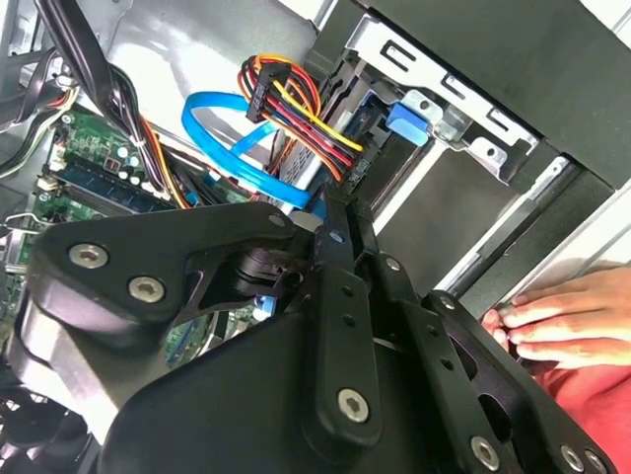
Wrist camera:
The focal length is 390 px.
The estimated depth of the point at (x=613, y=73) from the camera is 5.2 in.
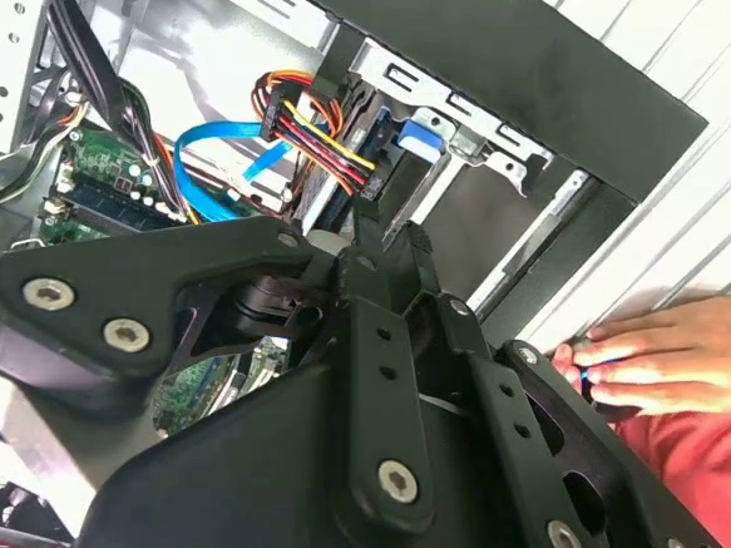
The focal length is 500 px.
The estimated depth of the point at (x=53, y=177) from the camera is 13.6 in.
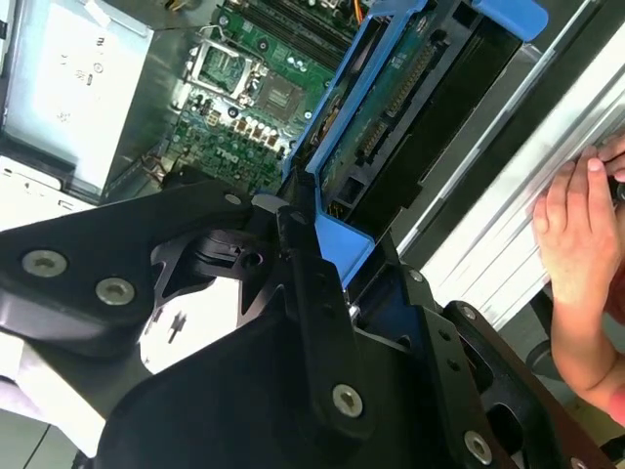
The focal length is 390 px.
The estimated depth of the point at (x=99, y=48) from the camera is 10.1 in.
